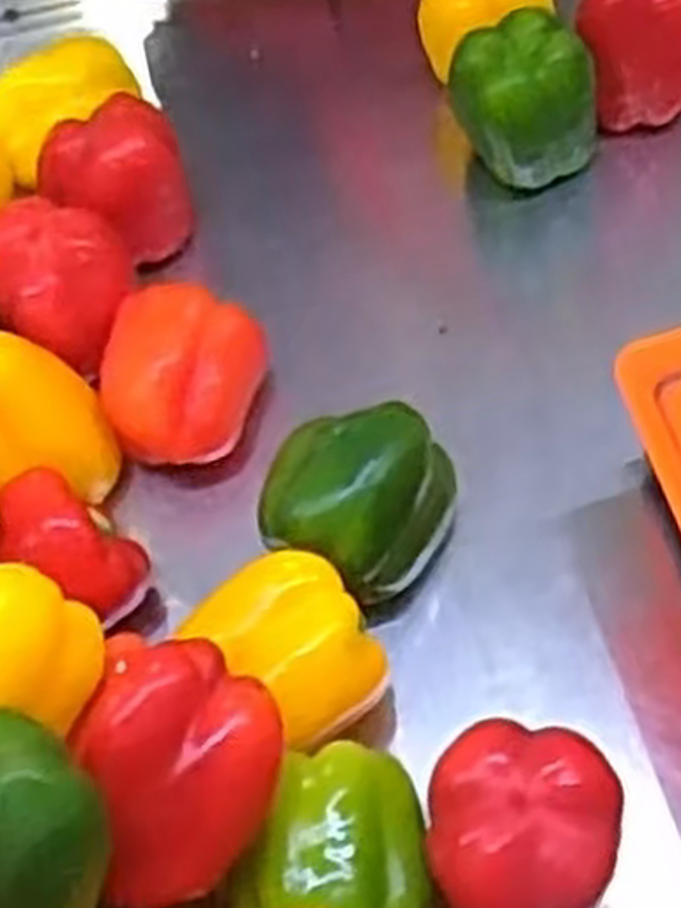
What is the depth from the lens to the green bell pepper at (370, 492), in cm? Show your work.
Edges: (411, 405), (319, 555)
True span across the view ~ 8.5 cm
Apparent span = sqrt((411 - 319)**2 + (555 - 405)**2) = 176 px
Focal length ~ 1340 px
Distance from the camera = focal length * true span / apparent span = 1340 * 8.5 / 176 = 64.7 cm
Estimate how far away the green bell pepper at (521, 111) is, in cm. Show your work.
Edges: (525, 7), (525, 193)
True span across the view ~ 11.0 cm
Apparent span = 193 - 7 = 186 px
Distance from the camera = focal length * true span / apparent span = 1340 * 11.0 / 186 = 79.2 cm
